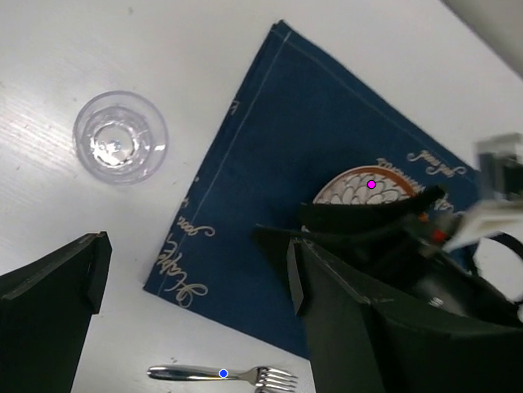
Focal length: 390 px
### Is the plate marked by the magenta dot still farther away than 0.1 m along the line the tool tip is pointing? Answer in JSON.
{"result": true}

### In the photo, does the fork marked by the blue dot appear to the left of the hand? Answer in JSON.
{"result": false}

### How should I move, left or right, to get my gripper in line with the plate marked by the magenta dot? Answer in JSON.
{"result": "right"}

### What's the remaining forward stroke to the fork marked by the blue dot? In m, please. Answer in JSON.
{"result_m": 0.061}

